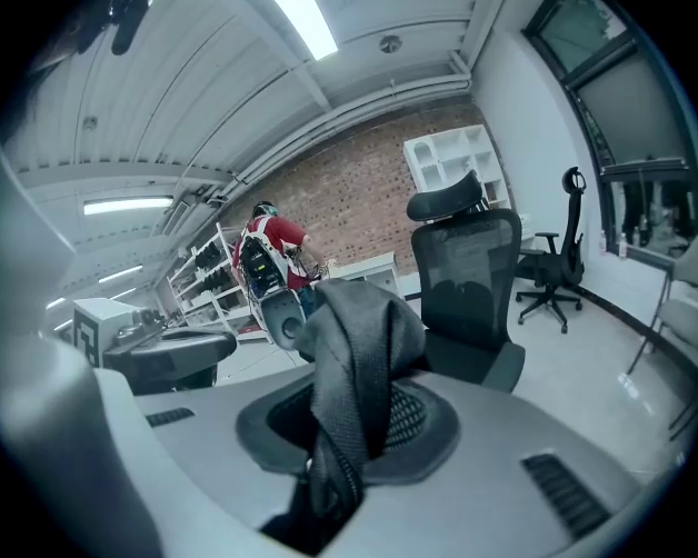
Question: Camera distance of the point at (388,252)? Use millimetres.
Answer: Approximately 2146 millimetres.

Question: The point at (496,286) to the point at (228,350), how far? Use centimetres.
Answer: About 75 centimetres apart.

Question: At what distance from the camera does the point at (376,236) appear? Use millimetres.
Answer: About 2123 millimetres from the camera.

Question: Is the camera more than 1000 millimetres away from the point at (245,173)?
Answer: yes

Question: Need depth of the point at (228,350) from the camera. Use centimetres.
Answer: I'd say 14 centimetres.

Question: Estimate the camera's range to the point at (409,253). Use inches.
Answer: The camera is 82 inches from the point at (409,253).

